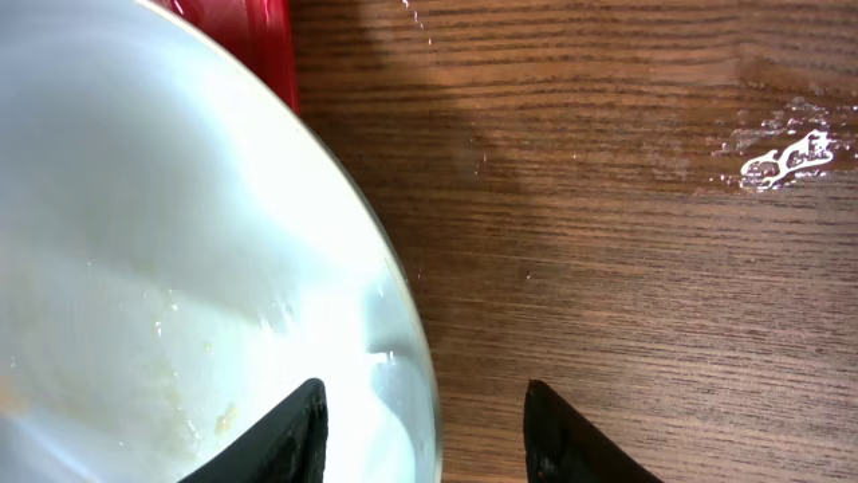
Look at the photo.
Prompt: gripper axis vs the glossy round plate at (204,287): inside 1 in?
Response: No.

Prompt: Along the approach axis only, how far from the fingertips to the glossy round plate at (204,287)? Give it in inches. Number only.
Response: 1.2

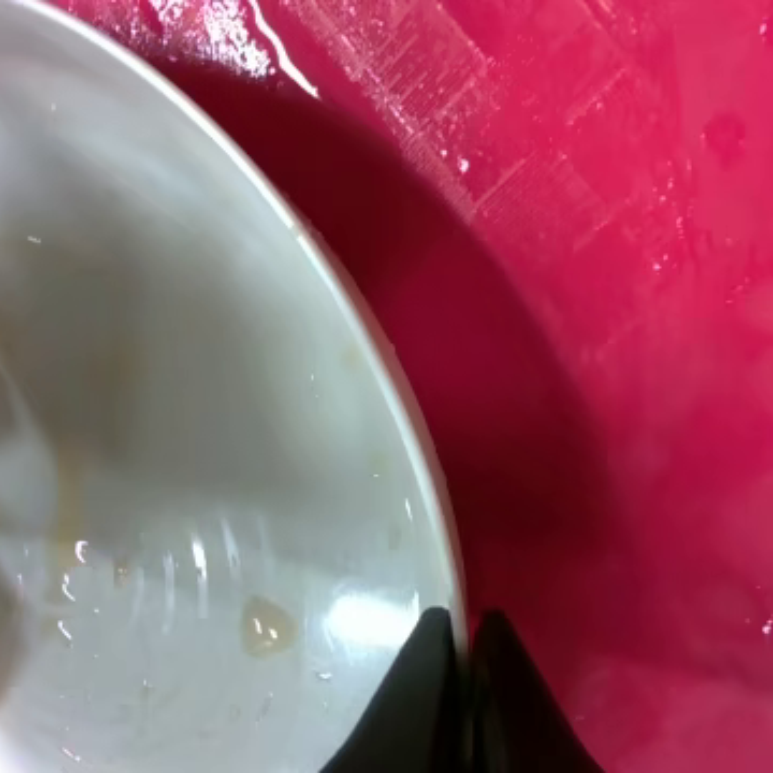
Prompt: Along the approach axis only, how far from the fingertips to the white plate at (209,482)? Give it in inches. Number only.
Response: 0.9

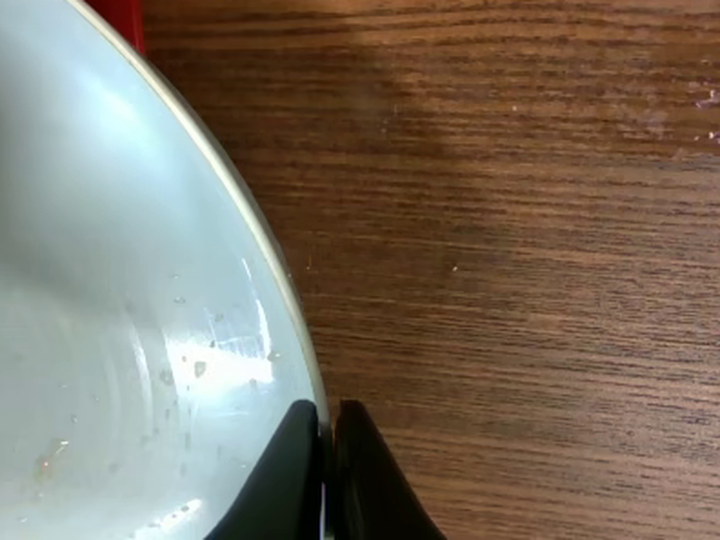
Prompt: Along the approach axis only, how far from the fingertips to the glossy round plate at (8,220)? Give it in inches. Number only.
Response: 1.2

